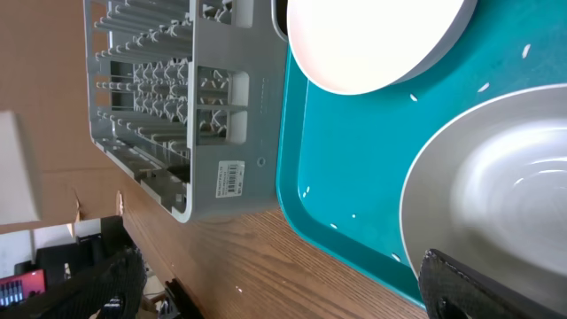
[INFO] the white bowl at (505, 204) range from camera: 15.6 cm
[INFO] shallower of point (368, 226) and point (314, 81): Point (314, 81)
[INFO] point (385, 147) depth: 21.0 cm
